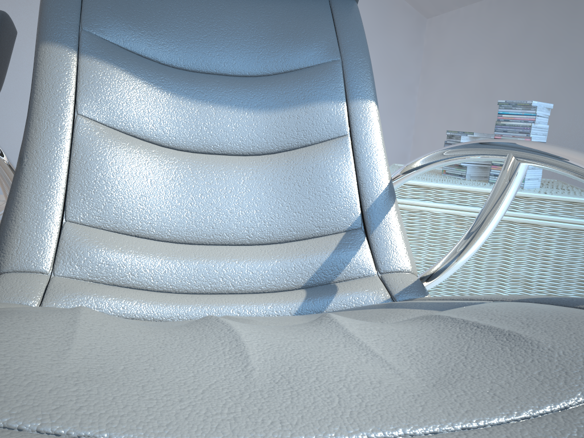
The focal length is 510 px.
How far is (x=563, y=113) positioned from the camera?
251 centimetres

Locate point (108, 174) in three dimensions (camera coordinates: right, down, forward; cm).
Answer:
(-31, -8, 86)

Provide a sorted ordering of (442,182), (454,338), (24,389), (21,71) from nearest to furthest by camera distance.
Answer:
1. (24,389)
2. (454,338)
3. (442,182)
4. (21,71)

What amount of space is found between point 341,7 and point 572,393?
43.2 inches

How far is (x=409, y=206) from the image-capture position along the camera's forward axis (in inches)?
66.3

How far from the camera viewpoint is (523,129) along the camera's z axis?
1.70 meters

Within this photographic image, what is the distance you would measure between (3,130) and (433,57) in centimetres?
300

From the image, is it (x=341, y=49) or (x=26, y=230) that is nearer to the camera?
(x=26, y=230)

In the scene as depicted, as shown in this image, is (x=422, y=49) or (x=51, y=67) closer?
(x=51, y=67)

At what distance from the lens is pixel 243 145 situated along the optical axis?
3.28 ft

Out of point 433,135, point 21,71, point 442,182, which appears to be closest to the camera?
point 442,182

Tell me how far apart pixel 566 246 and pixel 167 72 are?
1303 mm

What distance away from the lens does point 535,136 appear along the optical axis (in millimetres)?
1713

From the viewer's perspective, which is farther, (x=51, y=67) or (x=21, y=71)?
(x=21, y=71)

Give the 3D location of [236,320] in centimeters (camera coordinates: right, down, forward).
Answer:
(-7, 13, 63)

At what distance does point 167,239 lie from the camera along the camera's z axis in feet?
2.86

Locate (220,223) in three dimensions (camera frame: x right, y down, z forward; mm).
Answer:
(-128, 8, 907)

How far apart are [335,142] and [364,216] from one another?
17 centimetres

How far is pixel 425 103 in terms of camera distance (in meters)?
3.81

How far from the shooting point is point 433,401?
1.00 feet

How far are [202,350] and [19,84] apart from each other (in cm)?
345

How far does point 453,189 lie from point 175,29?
1003 mm

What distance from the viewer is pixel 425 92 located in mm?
3817
